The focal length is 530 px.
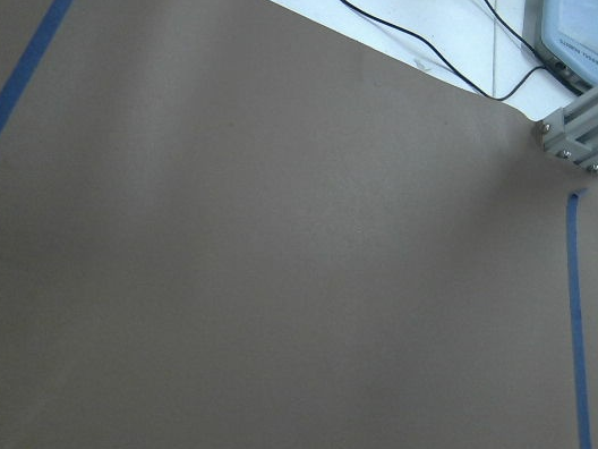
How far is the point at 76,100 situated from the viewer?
0.987 ft

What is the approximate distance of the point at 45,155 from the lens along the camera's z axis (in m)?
0.283

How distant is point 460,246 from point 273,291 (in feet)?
0.476

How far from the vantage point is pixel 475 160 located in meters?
0.407

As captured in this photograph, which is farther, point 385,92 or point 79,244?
point 385,92

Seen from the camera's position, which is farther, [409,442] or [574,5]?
[574,5]

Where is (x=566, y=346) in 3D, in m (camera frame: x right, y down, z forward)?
(0.188, 0.086, 0.374)

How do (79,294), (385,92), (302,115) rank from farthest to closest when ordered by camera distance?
(385,92) > (302,115) > (79,294)

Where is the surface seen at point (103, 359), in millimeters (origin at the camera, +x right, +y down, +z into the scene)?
(-96, 66, 258)

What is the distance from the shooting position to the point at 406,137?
0.389 metres

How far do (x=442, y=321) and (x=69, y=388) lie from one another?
221 mm

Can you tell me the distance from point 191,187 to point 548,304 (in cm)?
26.5

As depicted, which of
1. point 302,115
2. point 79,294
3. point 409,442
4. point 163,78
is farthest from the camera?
point 302,115

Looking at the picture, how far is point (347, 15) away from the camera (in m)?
0.568

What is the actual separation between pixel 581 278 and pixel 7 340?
1.266 ft

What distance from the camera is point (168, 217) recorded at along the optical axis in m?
0.297

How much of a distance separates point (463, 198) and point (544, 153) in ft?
0.342

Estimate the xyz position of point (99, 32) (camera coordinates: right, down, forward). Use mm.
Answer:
(-124, -119, 323)

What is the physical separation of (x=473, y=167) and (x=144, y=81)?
9.72 inches

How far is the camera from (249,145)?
33.4 centimetres

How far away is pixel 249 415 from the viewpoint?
0.274 metres

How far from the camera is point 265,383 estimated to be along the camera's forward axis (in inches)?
11.16

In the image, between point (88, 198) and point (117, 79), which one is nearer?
point (88, 198)
